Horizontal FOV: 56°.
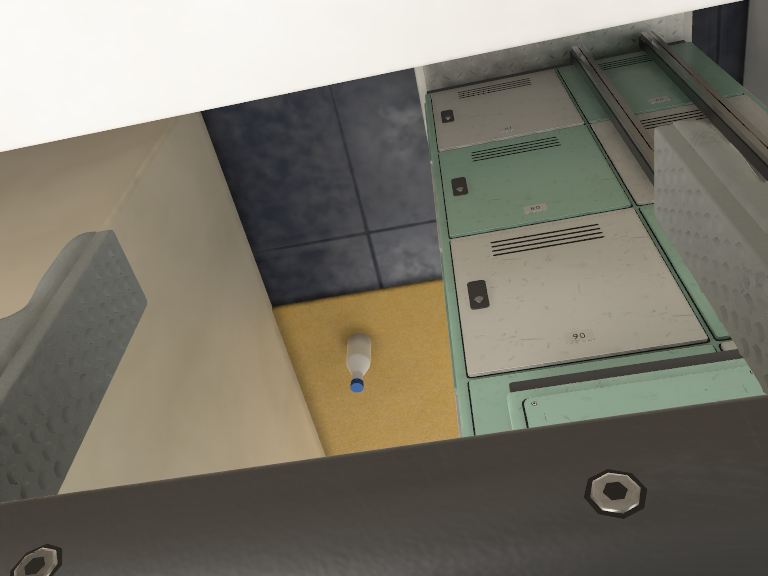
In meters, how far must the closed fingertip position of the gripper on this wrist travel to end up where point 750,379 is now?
0.581

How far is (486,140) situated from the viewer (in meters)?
1.288

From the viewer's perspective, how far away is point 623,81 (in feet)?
4.514

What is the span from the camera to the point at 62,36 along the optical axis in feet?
2.715

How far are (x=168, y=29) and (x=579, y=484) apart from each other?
0.863 m

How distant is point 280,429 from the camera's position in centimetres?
197.9

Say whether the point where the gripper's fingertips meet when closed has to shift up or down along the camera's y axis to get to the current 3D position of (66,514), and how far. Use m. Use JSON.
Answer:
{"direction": "down", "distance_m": 0.035}

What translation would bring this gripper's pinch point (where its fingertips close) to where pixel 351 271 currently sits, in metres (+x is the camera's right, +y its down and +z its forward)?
(-0.090, -0.032, 1.886)

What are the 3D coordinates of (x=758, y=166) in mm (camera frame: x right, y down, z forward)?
(522, -169, 1013)

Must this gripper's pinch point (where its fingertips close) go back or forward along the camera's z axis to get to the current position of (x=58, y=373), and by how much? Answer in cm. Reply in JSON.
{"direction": "back", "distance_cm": 2.8}

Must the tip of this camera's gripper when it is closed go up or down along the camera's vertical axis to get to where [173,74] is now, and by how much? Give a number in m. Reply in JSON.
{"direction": "up", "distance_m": 0.236}

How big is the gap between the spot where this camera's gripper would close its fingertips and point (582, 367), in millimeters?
666

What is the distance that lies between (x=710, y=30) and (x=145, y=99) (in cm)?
134.5

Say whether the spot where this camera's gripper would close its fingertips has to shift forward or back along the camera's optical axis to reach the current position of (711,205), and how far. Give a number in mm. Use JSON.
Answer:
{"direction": "back", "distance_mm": 37}

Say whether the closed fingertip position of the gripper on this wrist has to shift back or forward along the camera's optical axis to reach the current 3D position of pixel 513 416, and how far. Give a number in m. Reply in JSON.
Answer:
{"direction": "forward", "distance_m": 0.504}

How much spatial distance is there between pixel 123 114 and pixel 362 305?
1250 mm

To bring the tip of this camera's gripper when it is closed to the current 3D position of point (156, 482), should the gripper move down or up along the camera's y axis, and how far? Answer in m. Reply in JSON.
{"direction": "down", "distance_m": 0.033}

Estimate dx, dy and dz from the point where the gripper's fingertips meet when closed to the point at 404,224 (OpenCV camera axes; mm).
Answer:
(56, -156, 1799)

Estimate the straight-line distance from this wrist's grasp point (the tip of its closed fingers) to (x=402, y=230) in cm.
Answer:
181.5

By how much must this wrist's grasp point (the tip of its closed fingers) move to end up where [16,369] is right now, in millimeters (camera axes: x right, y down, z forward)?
(-58, 27, -36)
